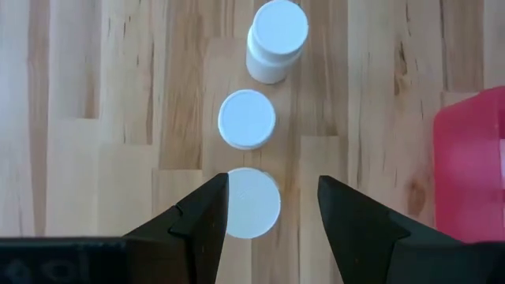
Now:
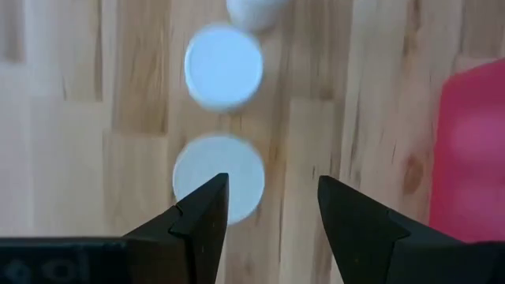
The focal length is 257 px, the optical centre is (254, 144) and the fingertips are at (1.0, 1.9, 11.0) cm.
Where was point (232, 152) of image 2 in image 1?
[255, 181]
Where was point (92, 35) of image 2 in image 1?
[146, 92]
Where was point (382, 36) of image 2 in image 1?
[375, 81]
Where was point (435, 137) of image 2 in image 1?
[433, 163]
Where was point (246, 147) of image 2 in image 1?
[265, 177]
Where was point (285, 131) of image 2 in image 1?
[297, 164]
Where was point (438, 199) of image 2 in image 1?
[442, 219]
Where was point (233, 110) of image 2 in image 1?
[255, 148]
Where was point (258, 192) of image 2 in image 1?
[275, 212]
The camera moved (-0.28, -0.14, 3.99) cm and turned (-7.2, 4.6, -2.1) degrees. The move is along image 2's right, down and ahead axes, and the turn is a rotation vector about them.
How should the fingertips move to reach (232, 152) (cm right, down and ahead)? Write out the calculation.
Same point in image 1: (255, 181)
Lens distortion: small
Without the rotation = (255, 181) rotated by (7.2, -4.6, 2.1) degrees = (234, 148)
Parallax in y = 148 - 152 = -4 px, too small to triangulate
Depth ≈ 12.4 cm
Right of the camera = (x - centre x) × depth / focal length = (232 - 254) × 12.4 / 257 = -1.1 cm
Down from the camera = (y - centre y) × depth / focal length = (152 - 144) × 12.4 / 257 = 0.4 cm
From the fingertips = (right, down, depth) - fingertips = (-1.1, 0.4, 12.4) - (1.0, 1.9, 11.0) = (-2.1, -1.5, 1.4) cm
Between the fingers? no
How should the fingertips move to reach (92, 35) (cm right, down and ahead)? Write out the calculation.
Same point in image 1: (146, 92)
Lens distortion: small
Without the rotation = (146, 92) rotated by (7.2, -4.6, 2.1) degrees = (119, 50)
Parallax in x = 119 - 92 = 27 px
Pixels from centre = 119 - 254 = -135 px
Depth = (focal length × move right - pixels from centre × move ahead) / parallax = (257 × (-0.28) - (-135) × 3.99) / 27 = (-71.96 - (-538.65)) / 27 = 466.69 / 27 = 17.3 cm
Right of the camera ≈ -11.1 cm
Down from the camera ≈ -7.5 cm
From the fingertips = (right, down, depth) - fingertips = (-11.1, -7.5, 17.3) - (1.0, 1.9, 11.0) = (-12.1, -9.4, 6.3) cm
Between the fingers? no
